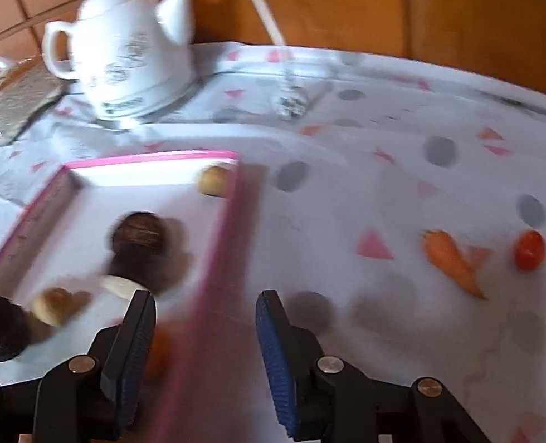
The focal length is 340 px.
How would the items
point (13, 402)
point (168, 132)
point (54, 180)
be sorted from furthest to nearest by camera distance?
1. point (168, 132)
2. point (54, 180)
3. point (13, 402)

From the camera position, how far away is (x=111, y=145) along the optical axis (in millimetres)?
340

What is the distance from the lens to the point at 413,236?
22.9 cm

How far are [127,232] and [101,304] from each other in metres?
0.054

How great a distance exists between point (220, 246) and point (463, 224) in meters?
0.182

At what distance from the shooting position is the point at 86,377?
0.220 feet

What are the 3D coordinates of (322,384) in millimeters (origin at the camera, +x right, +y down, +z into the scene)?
(14, 40, 77)

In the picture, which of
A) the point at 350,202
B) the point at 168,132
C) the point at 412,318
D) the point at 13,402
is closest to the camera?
the point at 13,402

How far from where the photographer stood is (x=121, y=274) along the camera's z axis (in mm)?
201

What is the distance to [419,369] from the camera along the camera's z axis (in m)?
0.168

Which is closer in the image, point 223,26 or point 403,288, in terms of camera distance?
point 403,288

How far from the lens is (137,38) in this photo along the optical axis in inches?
12.41

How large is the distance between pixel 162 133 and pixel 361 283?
0.256 meters

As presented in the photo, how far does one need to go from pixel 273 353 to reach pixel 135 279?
0.139 meters

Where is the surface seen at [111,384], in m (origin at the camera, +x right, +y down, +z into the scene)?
(-0.036, 0.039, 0.067)

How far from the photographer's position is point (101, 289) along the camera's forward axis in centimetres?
21.7

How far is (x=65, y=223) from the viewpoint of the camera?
271 mm

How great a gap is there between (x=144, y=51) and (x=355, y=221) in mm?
285

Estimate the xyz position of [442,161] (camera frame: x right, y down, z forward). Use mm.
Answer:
(149, -49, 269)

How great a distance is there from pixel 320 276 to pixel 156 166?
0.546 ft

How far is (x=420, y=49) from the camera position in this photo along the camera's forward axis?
0.361 metres

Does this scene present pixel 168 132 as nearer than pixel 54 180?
No

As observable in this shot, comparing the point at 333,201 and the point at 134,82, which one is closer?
the point at 333,201
